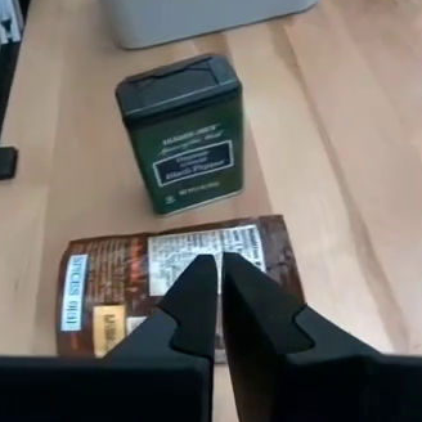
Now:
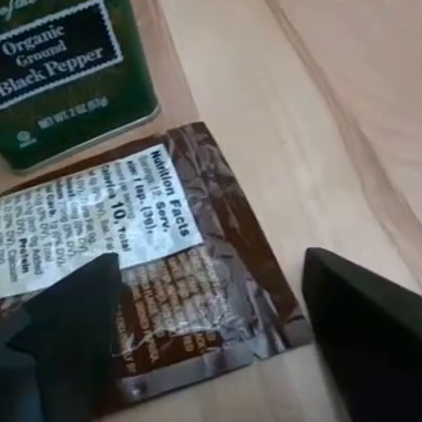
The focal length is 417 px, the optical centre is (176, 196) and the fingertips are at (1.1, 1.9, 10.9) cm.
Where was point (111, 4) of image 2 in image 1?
[234, 142]
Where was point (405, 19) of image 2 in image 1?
[400, 153]
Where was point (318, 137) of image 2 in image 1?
[337, 220]
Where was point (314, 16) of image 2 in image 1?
[345, 141]
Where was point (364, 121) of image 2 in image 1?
[365, 213]
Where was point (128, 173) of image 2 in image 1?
[233, 239]
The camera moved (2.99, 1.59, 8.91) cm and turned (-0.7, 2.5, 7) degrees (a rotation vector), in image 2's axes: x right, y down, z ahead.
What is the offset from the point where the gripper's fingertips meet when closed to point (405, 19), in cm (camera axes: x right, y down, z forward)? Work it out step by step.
Same point in image 1: (400, 153)
Lens distortion: small
Corrected for the turn = (400, 153) rotated by (0.7, -2.5, -7) degrees = (370, 123)
Parallax in y = 123 - 19 = 104 px
Pixels from centre = 123 - 196 = -73 px
Depth = (focal length * move down - pixels from centre * move ahead) / parallax = (417 * 1.59 - (-73) * 8.91) / 104 = (663.03 - (-650.43)) / 104 = 1313.46 / 104 = 12.6 cm
Right of the camera = (x - centre x) * depth / focal length = (405 - 176) * 12.6 / 417 = 6.9 cm
Down from the camera = (y - centre y) * depth / focal length = (19 - 196) * 12.6 / 417 = -5.3 cm
Offset = (right, down, depth) - fingertips = (6.9, -5.3, 12.6) - (1.1, 1.9, 10.9) = (5.8, -7.2, 1.7) cm
Between the fingers? no
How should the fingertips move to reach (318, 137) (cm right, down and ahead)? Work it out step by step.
Same point in image 1: (337, 220)
Lens distortion: small
Corrected for the turn = (337, 220) rotated by (0.7, -2.5, -7) degrees = (318, 196)
Parallax in y = 196 - 137 = 59 px
Pixels from centre = 196 - 196 = 0 px
Depth = (focal length * move down - pixels from centre * move ahead) / parallax = (417 * 1.59 - 0 * 8.91) / 59 = (663.03 - 0) / 59 = 663.03 / 59 = 11.2 cm
Right of the camera = (x - centre x) * depth / focal length = (318 - 176) * 11.2 / 417 = 3.8 cm
Down from the camera = (y - centre y) * depth / focal length = (137 - 196) * 11.2 / 417 = -1.6 cm
Offset = (right, down, depth) - fingertips = (3.8, -1.6, 11.2) - (1.1, 1.9, 10.9) = (2.7, -3.5, 0.3) cm
Between the fingers? no
